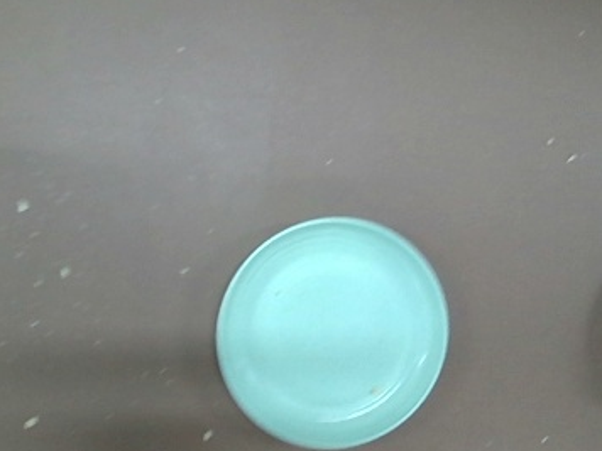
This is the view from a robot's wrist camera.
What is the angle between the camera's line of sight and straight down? 9 deg.
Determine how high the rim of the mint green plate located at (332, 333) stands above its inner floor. 1.2 centimetres.
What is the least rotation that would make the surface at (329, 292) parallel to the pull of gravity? 89 deg.
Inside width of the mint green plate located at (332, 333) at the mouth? 18.3 centimetres.
